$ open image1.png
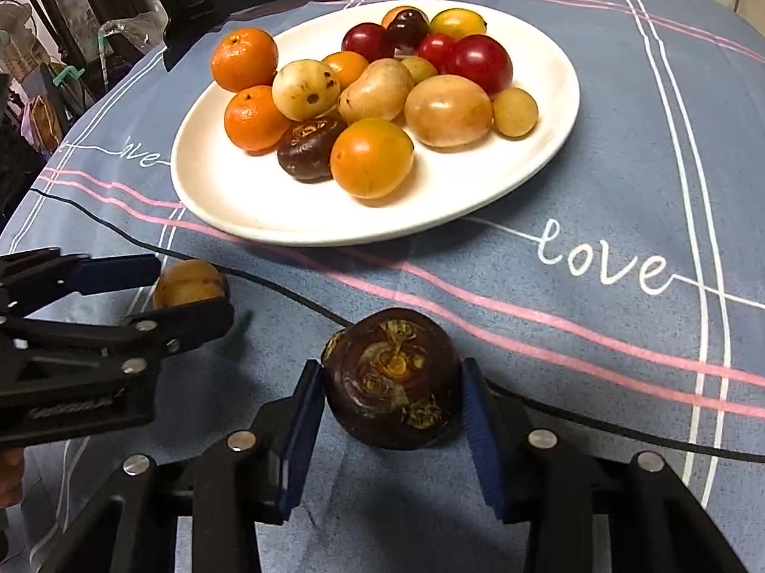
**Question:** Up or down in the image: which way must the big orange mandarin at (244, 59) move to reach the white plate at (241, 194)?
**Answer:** down

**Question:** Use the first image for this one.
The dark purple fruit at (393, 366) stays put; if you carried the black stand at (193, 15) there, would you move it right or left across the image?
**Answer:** right

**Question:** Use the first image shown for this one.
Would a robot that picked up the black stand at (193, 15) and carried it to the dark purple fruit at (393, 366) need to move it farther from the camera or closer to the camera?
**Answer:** closer

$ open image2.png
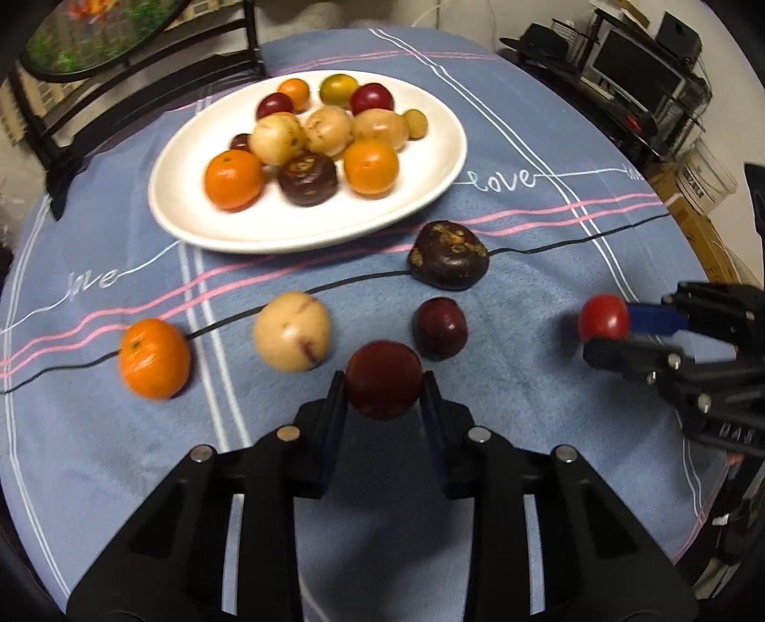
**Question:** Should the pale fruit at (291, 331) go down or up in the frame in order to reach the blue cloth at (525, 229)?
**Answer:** up

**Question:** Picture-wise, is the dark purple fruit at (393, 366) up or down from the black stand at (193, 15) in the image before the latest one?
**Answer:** down

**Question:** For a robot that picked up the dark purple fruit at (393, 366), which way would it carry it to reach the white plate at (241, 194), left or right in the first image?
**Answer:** left

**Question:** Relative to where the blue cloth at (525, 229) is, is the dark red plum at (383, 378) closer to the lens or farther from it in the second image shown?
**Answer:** closer

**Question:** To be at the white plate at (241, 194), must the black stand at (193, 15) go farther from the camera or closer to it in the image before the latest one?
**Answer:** closer

